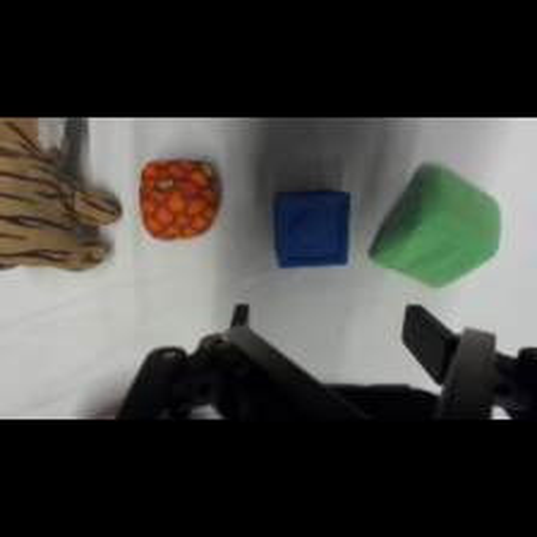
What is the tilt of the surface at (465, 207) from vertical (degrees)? 49
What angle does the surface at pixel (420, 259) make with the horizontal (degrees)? 40
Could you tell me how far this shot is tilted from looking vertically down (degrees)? 15
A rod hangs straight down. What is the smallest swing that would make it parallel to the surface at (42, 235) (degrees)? 37
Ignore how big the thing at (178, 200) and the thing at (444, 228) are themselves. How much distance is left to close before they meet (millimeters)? 145
